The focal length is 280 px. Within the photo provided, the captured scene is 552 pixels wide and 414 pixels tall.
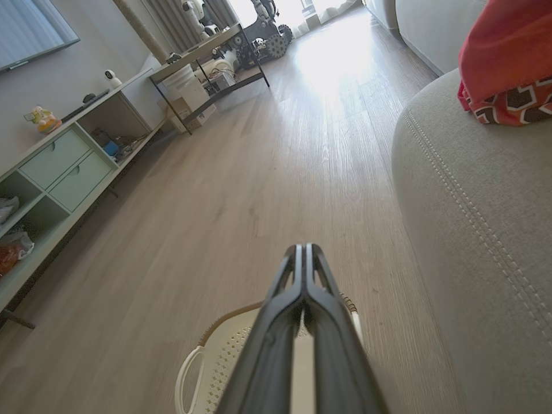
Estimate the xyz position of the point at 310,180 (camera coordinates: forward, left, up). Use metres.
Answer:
(1.025, -0.126, 0.093)

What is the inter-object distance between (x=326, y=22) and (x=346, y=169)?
3157 mm

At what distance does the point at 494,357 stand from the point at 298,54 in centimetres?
303.6

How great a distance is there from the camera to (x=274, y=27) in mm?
3026

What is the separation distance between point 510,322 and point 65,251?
7.009 ft

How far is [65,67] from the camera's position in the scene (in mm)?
2181

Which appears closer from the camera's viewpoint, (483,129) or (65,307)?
(483,129)

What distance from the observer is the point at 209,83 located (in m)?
2.751

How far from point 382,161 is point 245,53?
3065mm

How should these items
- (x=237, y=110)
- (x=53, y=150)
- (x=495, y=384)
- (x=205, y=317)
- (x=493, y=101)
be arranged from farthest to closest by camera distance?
(x=237, y=110) > (x=53, y=150) > (x=205, y=317) > (x=493, y=101) > (x=495, y=384)

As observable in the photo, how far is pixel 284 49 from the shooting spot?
122.60 inches

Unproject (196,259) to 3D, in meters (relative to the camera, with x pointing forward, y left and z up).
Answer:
(1.020, 0.274, -0.183)

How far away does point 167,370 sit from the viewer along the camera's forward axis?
2.380ft

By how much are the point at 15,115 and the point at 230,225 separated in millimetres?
1680

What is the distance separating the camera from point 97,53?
2479 millimetres

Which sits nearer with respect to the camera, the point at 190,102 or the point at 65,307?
the point at 65,307

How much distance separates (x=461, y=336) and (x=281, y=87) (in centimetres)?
216.3

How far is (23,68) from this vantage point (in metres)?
1.917

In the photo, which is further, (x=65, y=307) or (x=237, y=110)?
(x=237, y=110)

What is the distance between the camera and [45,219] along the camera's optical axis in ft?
5.261

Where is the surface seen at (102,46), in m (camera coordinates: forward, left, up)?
(2.540, 1.487, 1.379)

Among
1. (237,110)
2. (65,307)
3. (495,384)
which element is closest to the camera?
(495,384)

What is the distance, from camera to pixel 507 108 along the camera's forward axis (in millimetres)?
238
